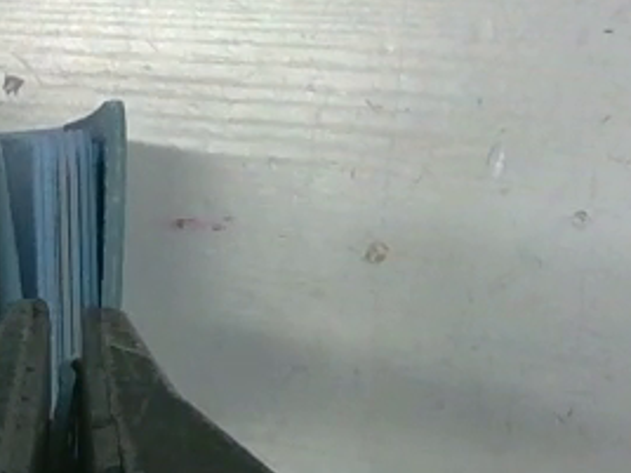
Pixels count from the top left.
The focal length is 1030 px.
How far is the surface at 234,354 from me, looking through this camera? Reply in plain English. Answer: The surface at 234,354 sits about 241 mm away.
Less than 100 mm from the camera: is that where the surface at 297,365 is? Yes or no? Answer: No
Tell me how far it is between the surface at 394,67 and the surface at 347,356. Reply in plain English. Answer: Close to 66 mm.
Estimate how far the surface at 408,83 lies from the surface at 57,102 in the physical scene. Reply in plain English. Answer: Around 81 mm.
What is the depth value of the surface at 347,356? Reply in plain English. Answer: 240 mm.
